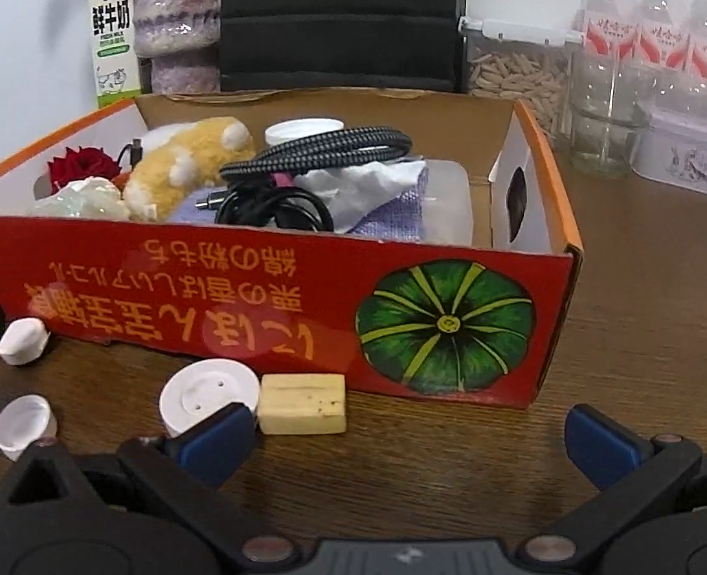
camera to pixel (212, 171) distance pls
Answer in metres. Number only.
0.297
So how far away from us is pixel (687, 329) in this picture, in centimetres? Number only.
21.1
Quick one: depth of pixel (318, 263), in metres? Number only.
0.153
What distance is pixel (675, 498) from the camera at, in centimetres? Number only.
6.6
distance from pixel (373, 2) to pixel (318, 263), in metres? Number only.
0.371
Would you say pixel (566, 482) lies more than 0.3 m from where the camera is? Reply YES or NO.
NO.
